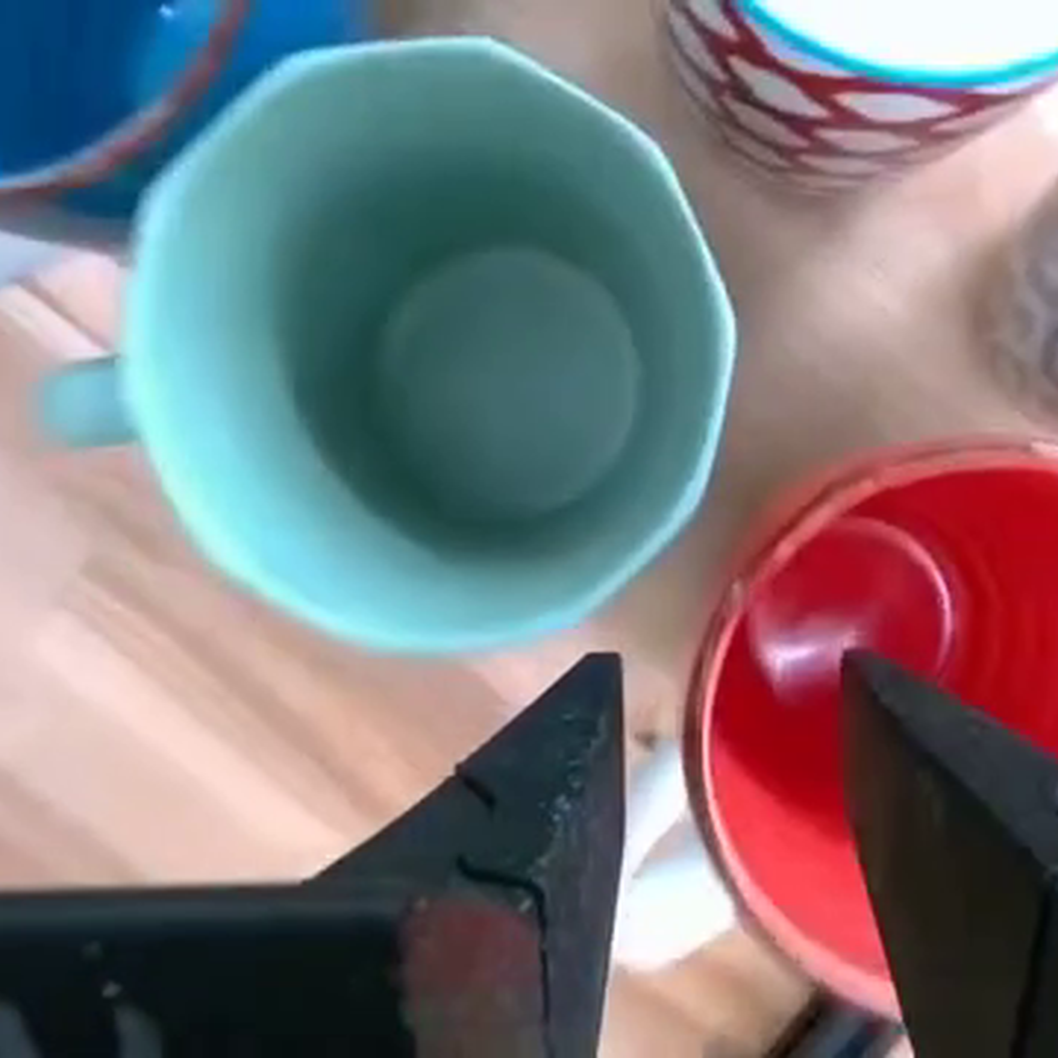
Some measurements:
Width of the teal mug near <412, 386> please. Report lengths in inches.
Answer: approx. 3.4 inches
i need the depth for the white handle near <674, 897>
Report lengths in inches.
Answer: approx. 11.5 inches
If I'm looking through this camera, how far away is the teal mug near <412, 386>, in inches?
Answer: approx. 9.2 inches
